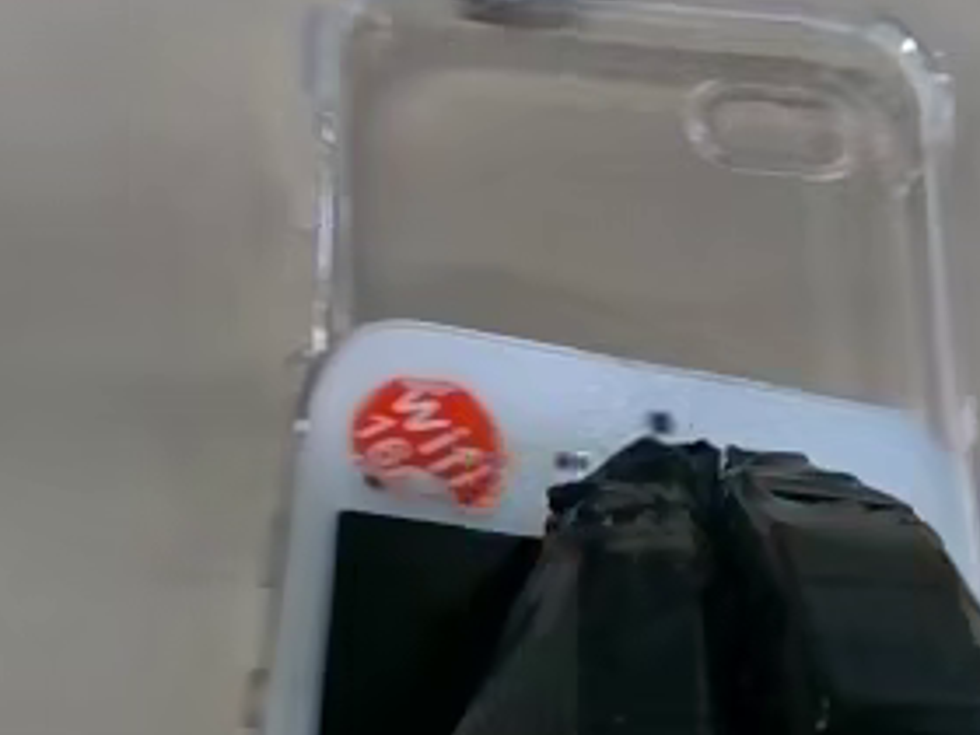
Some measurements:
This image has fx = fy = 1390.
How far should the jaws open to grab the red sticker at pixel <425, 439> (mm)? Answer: It's about 11 millimeters across.
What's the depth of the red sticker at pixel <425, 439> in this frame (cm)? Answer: It's roughly 10.0 centimeters from the lens.
